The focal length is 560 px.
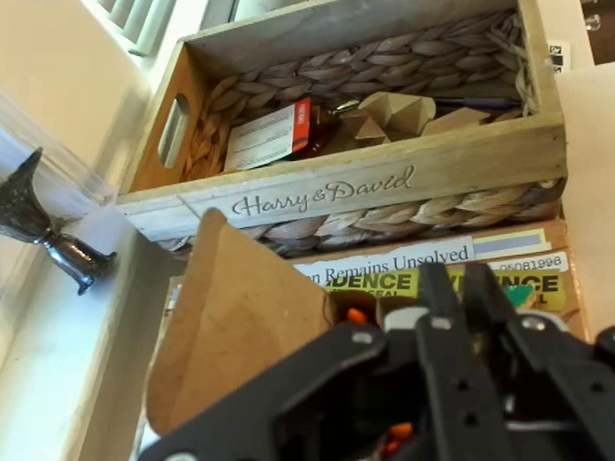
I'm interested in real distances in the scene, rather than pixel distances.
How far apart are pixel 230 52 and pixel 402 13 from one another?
0.15m

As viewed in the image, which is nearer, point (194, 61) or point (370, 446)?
point (370, 446)

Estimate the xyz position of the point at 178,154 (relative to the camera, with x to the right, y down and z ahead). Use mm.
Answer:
(-105, -62, 469)

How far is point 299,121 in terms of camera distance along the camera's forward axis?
505mm

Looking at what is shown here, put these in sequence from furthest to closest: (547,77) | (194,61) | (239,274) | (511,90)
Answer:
(194,61), (511,90), (547,77), (239,274)

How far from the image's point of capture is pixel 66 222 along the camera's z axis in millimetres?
494

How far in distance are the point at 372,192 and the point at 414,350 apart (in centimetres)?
23.9

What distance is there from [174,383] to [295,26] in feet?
1.25

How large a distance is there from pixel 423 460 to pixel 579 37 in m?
0.84

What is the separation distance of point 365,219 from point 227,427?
0.950ft

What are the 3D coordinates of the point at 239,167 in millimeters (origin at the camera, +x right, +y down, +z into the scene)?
(-61, -57, 512)

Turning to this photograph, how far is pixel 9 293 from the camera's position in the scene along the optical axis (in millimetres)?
451

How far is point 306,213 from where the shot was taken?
380 mm

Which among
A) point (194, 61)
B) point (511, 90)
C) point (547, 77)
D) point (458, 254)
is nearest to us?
point (547, 77)

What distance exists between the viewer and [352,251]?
39.3 cm

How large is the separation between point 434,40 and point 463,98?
2.21 inches

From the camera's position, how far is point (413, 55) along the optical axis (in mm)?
481

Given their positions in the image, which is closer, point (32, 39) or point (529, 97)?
point (529, 97)

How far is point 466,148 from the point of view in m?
0.31

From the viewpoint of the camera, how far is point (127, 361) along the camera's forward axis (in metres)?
0.42

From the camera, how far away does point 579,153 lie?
0.42m

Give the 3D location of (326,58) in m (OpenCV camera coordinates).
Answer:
(0.017, -0.152, 0.497)

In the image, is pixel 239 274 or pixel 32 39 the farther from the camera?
pixel 32 39
